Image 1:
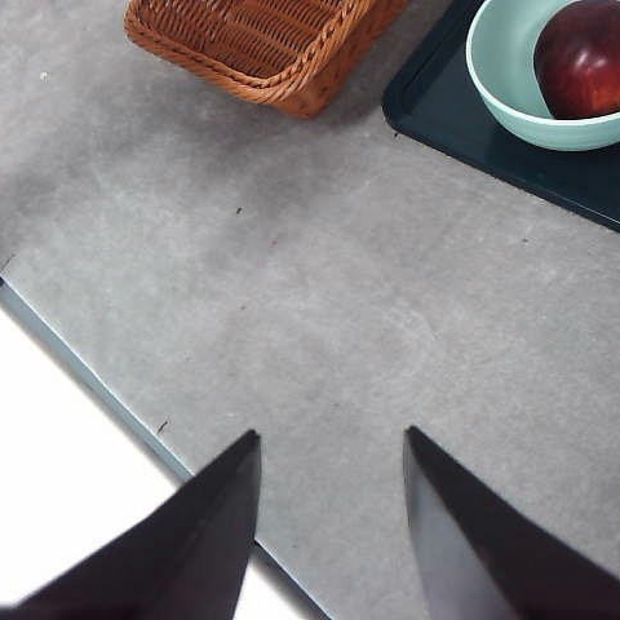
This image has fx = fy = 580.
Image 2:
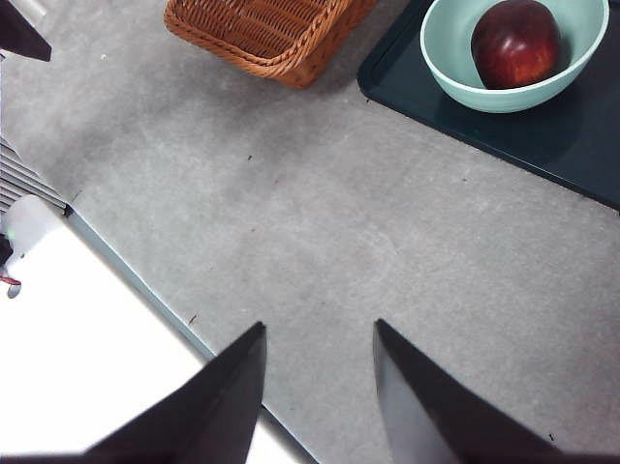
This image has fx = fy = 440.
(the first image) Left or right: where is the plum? right
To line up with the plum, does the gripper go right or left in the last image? right
